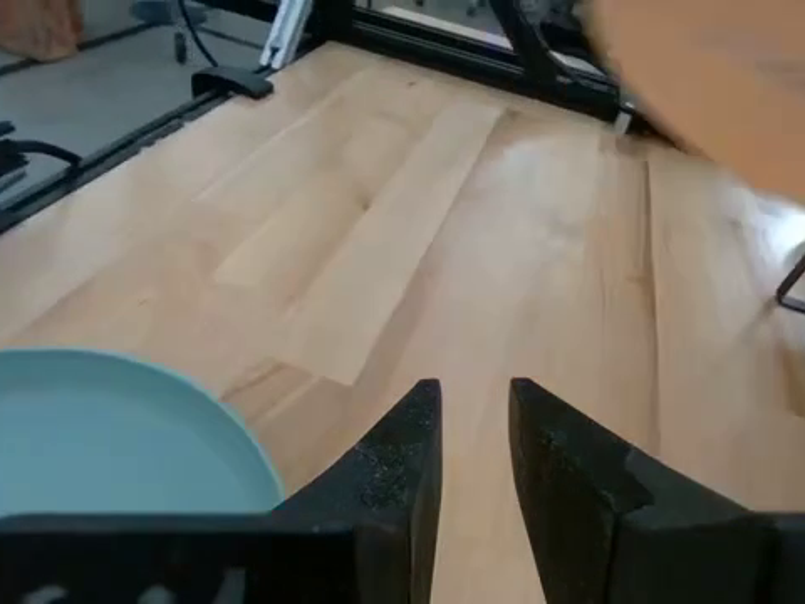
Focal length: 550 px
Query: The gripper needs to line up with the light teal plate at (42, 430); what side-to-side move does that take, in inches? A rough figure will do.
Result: Lining my fingers up with the light teal plate takes a sideways move of 6 in to the left.
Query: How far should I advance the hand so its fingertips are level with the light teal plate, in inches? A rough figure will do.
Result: For the fingertips to be even with the light teal plate, the arm must advance 3 in.
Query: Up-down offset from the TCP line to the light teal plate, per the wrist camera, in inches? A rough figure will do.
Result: Relative to where the jaws point in the wrist view, the light teal plate is 2 in down.
